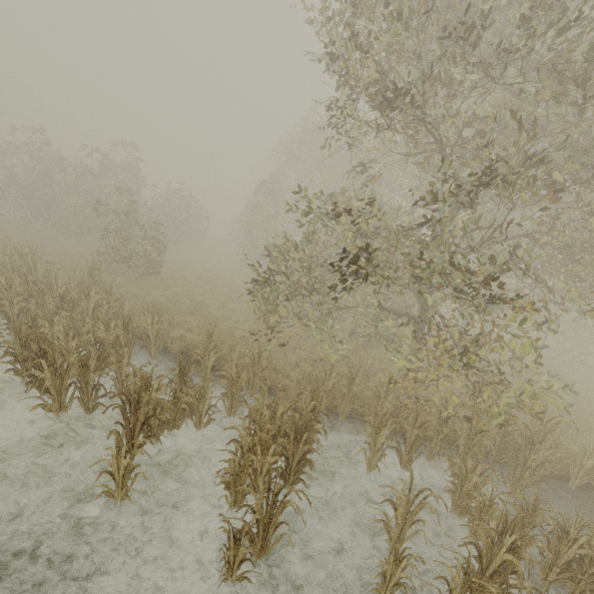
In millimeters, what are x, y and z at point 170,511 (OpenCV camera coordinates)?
(-2214, 3757, 5520)

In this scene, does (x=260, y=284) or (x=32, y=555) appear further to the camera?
(x=260, y=284)

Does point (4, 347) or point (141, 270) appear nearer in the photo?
point (4, 347)

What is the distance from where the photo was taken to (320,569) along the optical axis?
5.00 metres

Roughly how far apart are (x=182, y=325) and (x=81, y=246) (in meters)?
15.1

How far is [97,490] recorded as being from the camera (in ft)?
18.6

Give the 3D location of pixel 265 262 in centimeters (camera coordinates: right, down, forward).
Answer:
(-256, -278, 2577)

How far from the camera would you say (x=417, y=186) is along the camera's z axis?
12.1m

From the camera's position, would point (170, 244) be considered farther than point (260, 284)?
Yes

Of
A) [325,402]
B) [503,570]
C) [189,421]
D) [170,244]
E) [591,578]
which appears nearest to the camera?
[503,570]

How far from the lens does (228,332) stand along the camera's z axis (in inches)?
481

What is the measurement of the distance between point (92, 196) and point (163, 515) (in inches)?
887

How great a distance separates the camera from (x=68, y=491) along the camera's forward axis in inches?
220

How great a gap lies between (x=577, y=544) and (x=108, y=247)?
761 inches

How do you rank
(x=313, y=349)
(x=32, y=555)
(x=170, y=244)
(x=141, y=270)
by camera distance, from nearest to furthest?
(x=32, y=555), (x=313, y=349), (x=141, y=270), (x=170, y=244)

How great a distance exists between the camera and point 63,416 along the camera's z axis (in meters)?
7.07

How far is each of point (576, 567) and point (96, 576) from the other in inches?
300

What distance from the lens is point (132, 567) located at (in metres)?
4.60

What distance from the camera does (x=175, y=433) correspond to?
7.16m

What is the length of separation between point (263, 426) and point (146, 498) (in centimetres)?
237

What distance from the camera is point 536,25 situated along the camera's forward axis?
486 cm

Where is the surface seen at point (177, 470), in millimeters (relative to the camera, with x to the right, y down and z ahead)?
(-2413, 3508, 6383)

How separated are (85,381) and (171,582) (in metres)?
4.27
